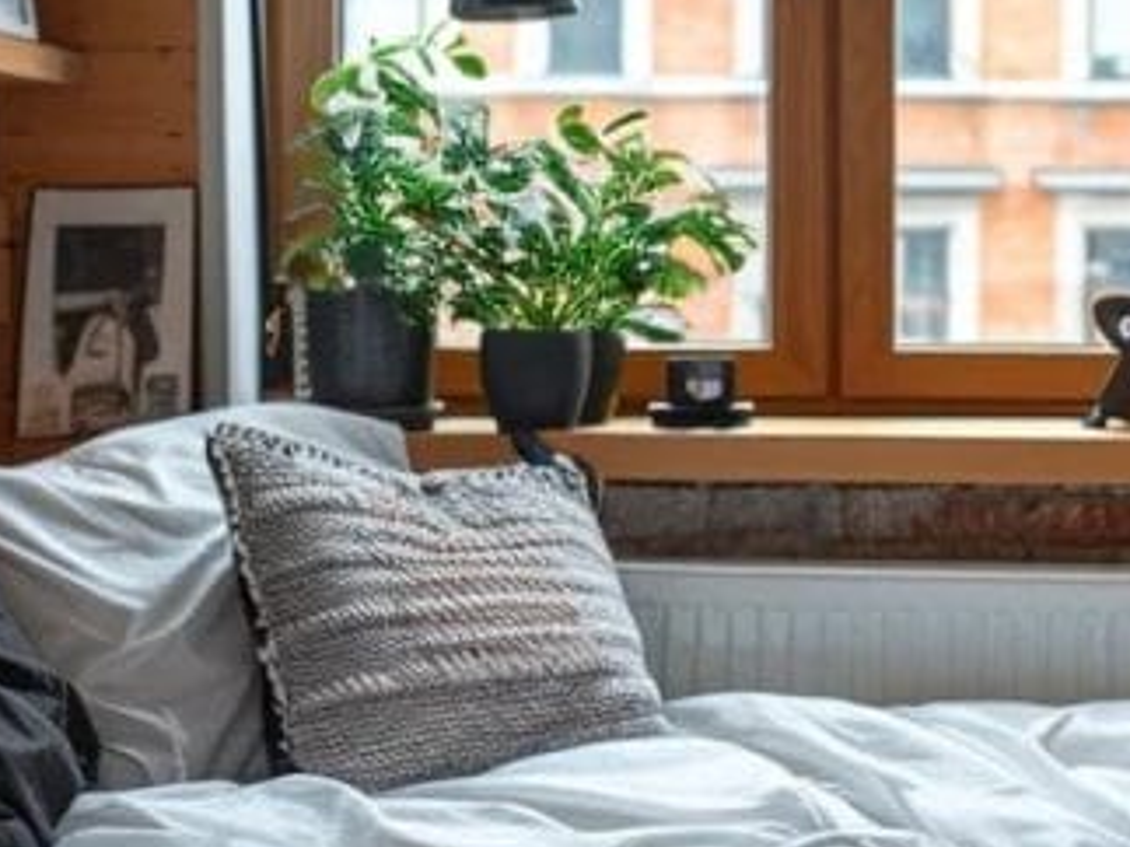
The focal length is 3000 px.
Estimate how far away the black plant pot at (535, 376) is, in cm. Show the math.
Edge pixels: (480, 382), (590, 382)
Real span ≈ 13.9 cm
Apparent span = 590 − 480 = 110 px
Depth = focal length × real span ÷ apparent span = 3000 × 13.9 ÷ 110 = 379.1 cm
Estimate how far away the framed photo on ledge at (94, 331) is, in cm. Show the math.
Edge pixels: (104, 188), (104, 431)
Real span ≈ 30.6 cm
Apparent span = 431 − 188 = 243 px
Depth = focal length × real span ÷ apparent span = 3000 × 30.6 ÷ 243 = 377.8 cm
